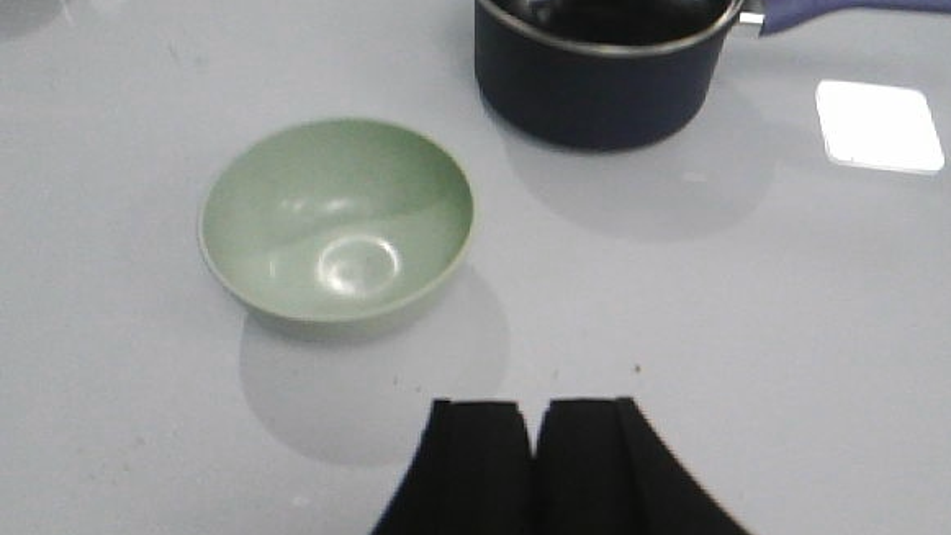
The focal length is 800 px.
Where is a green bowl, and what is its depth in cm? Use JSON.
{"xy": [336, 228], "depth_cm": 46.8}
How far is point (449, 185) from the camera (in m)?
0.445
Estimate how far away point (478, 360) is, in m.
0.417
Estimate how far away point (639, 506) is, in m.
0.090
